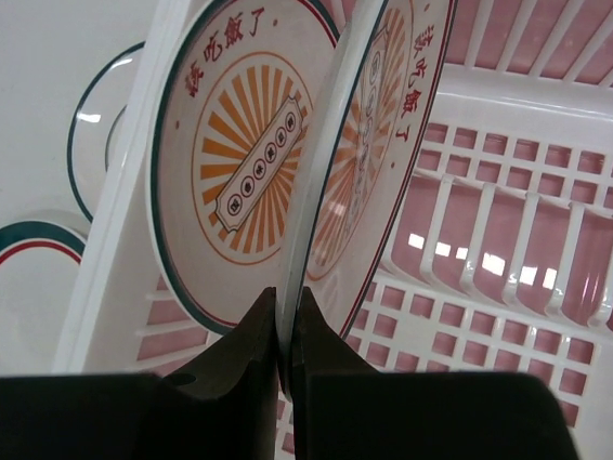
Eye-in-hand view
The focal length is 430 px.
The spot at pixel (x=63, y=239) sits 36.4 centimeters from the camera.
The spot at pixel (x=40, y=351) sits 36.4 centimeters from the camera.
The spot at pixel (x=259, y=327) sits 10.3 centimeters from the camera.
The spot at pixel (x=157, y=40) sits 20.2 centimeters from the camera.
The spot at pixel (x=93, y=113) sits 37.7 centimeters from the camera.
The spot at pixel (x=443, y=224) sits 28.9 centimeters from the camera.
